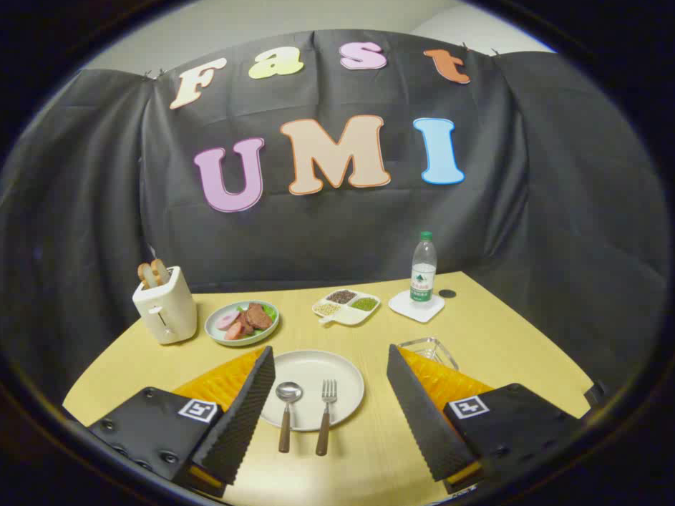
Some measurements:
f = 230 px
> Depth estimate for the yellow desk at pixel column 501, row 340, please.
41.3 centimetres
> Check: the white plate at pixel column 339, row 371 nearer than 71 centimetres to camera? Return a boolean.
true
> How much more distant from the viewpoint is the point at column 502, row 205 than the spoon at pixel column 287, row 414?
48.2 centimetres
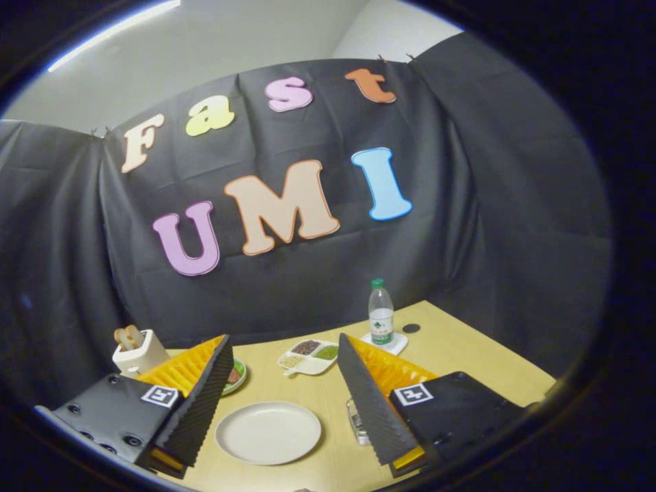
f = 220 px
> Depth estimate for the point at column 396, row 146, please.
75.9 centimetres
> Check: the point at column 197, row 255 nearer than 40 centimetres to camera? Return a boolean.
false
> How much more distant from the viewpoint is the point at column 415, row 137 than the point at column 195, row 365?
67.5 centimetres
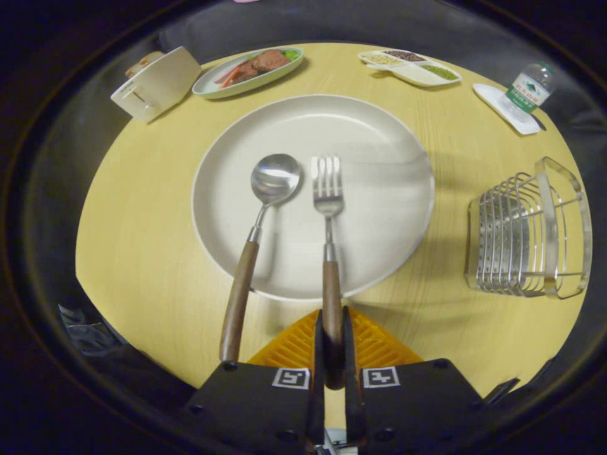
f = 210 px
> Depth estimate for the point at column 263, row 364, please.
7.6 centimetres
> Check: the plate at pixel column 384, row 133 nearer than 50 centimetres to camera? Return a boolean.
true
